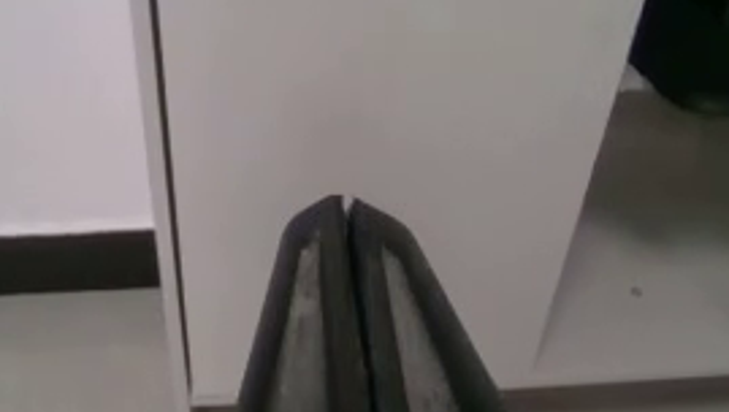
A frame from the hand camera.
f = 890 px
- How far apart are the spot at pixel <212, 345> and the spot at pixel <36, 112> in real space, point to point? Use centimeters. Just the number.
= 29.2
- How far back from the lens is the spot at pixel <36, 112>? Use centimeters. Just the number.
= 71.8
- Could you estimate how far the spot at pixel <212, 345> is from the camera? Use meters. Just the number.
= 0.558
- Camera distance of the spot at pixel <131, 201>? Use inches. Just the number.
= 30.8
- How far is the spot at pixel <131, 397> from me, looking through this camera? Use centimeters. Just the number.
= 74.8
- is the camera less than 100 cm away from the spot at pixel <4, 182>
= yep
